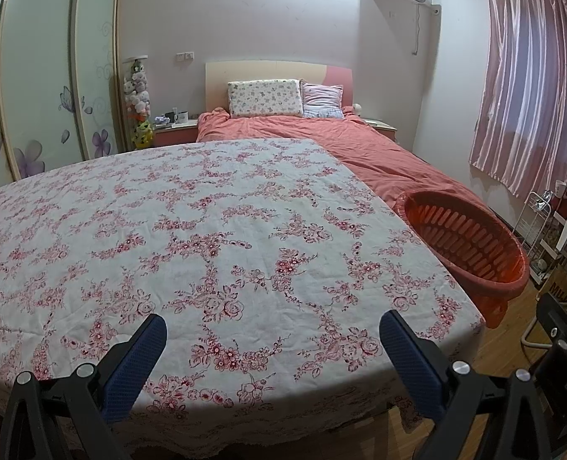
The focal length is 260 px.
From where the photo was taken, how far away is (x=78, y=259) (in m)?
0.230

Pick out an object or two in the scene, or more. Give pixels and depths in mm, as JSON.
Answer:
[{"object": "floral-clothed desk", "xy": [191, 241], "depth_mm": 273}]

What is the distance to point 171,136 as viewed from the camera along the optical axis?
2.022 m

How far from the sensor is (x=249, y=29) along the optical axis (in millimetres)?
1931

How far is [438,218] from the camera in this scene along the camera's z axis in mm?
487

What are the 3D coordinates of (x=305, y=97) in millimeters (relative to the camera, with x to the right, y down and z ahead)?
(223, -1295, 2269)

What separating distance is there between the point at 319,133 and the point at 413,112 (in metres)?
1.931

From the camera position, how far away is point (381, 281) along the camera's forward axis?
24.1 centimetres

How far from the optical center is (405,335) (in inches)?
3.41

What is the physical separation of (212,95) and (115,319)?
8.011 feet

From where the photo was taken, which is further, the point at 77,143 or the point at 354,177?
the point at 77,143

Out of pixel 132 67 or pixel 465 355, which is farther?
pixel 132 67

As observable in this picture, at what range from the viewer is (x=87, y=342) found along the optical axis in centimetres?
15.2

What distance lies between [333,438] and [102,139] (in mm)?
2482

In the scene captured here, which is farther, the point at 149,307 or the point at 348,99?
the point at 348,99

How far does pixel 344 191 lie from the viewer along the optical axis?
1.304ft

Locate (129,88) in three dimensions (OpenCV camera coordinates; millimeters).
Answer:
(-1381, -1321, 1785)

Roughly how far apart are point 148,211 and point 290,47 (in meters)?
2.574
